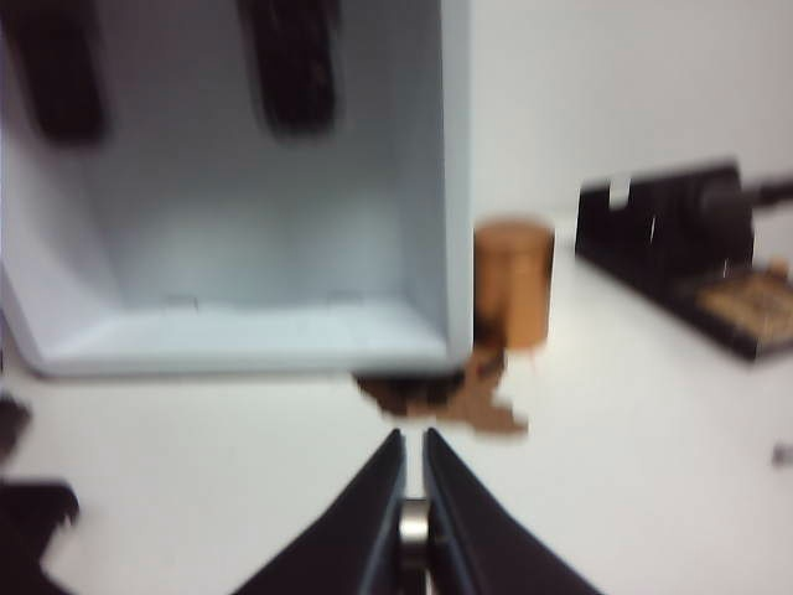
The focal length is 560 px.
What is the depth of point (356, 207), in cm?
30.0
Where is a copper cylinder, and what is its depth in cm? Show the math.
Location: (513, 248)
Endpoints: (514, 220), (514, 348)
Size in pixels = 348 - 220 = 128 px
Actual size ~ 7.1 cm
Depth = focal length * actual size / size in pixels = 560 * 7.1 / 128 = 31.1 cm
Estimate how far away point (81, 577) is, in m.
0.209
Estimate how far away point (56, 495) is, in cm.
21.9
